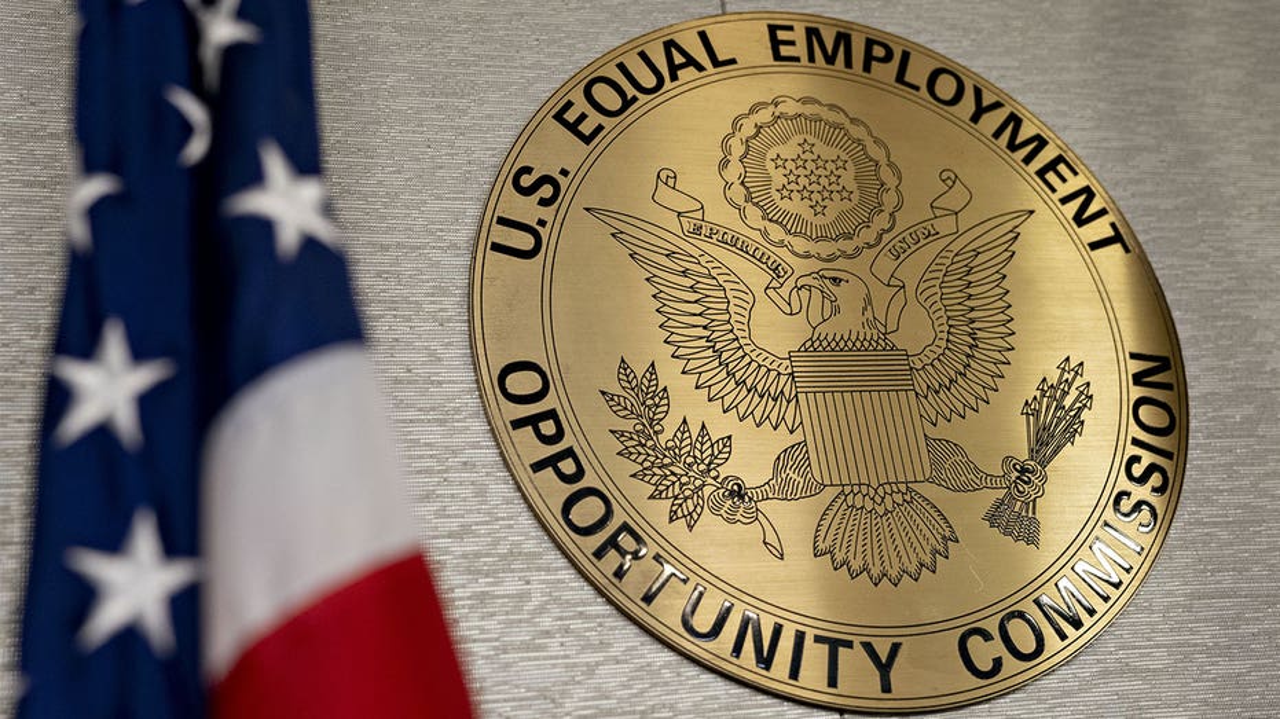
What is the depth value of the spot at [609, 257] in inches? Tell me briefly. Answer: Maybe 34.9 inches.
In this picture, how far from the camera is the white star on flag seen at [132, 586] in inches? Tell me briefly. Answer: 26.8 inches, roughly.
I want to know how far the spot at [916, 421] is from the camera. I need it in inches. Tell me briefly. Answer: About 35.6 inches.
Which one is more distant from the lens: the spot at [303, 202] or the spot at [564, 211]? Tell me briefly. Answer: The farther one is the spot at [564, 211].
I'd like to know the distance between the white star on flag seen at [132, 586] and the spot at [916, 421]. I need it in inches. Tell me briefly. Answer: ~17.2 inches
